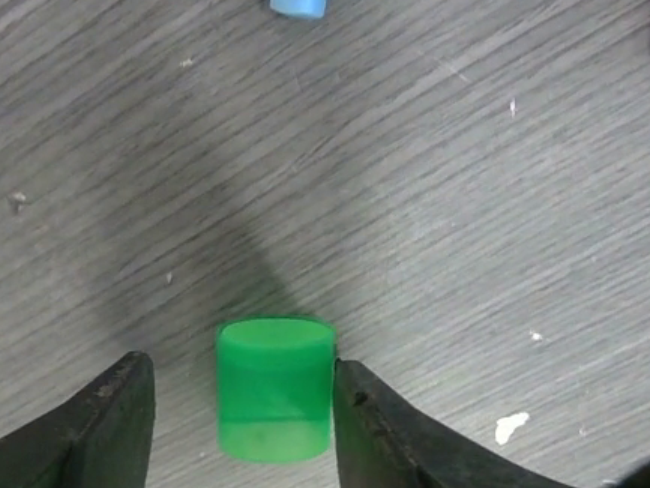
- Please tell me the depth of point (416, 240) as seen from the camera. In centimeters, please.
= 14.6
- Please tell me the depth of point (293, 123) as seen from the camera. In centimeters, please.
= 13.2
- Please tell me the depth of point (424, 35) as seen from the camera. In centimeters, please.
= 13.0
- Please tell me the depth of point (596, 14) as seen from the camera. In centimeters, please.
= 13.3
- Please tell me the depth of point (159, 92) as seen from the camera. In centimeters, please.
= 12.6
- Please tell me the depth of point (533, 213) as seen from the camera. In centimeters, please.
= 14.8
